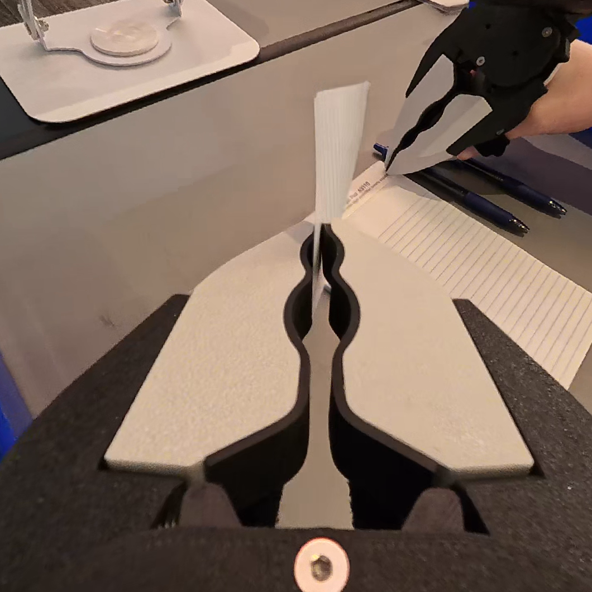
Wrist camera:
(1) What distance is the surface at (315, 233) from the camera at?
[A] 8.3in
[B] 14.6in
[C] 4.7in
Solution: [C] 4.7in
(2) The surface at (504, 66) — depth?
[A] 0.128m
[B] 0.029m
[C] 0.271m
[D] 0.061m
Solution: [C] 0.271m
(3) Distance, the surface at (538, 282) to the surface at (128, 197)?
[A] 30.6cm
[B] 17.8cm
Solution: [A] 30.6cm
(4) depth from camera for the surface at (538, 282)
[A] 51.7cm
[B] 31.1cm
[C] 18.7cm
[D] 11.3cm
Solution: [B] 31.1cm
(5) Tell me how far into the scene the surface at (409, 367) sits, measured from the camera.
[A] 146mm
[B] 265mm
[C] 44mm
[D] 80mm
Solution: [D] 80mm
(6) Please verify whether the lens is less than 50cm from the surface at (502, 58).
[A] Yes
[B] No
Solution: [A] Yes
